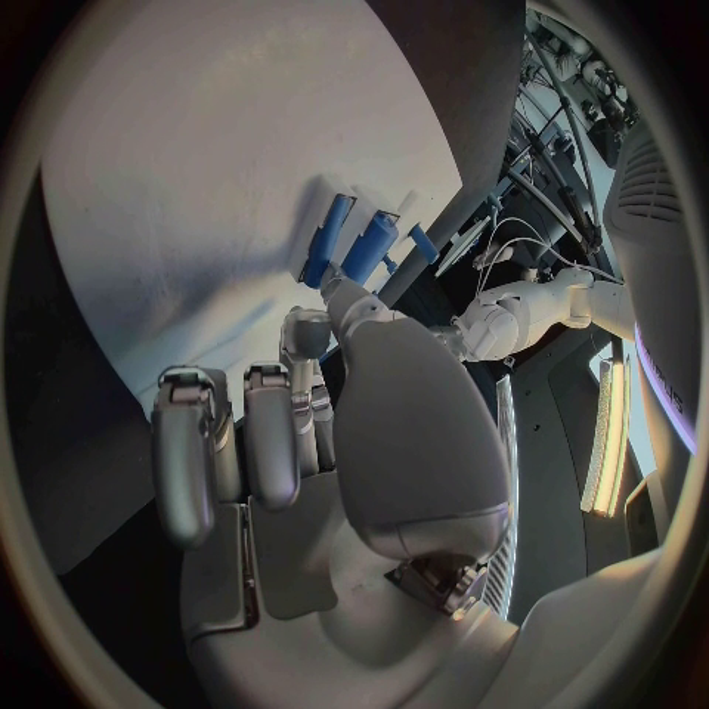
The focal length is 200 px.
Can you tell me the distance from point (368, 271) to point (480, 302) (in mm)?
315

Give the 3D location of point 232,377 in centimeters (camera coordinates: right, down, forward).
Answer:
(-11.5, 1.9, 17.6)

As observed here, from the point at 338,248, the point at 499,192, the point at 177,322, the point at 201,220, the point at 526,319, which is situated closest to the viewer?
the point at 201,220

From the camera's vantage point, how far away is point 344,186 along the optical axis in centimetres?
9.4

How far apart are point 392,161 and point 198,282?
5.24 inches

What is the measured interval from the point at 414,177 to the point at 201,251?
16.8 centimetres

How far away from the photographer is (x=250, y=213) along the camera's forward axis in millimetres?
75

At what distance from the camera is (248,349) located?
165 mm

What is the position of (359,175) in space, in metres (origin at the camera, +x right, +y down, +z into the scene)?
(0.007, -0.088, 0.104)

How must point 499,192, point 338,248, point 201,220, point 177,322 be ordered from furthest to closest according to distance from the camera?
point 499,192 > point 338,248 > point 177,322 > point 201,220

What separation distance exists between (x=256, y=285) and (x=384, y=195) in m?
0.11

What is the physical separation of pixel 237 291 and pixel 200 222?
0.158 ft

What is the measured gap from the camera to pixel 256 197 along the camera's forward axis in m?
0.07

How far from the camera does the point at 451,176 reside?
0.19m

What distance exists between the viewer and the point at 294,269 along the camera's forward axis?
122 millimetres

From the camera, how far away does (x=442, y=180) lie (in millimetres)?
185

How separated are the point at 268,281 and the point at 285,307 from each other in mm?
42

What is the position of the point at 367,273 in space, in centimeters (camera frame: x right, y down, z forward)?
(1.4, -4.8, 14.6)

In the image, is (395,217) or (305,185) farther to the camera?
(395,217)

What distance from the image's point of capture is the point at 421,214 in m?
0.22

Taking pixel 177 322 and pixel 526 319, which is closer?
pixel 177 322

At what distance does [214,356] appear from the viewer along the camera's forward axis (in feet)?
0.43

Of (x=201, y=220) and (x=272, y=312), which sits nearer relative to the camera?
(x=201, y=220)
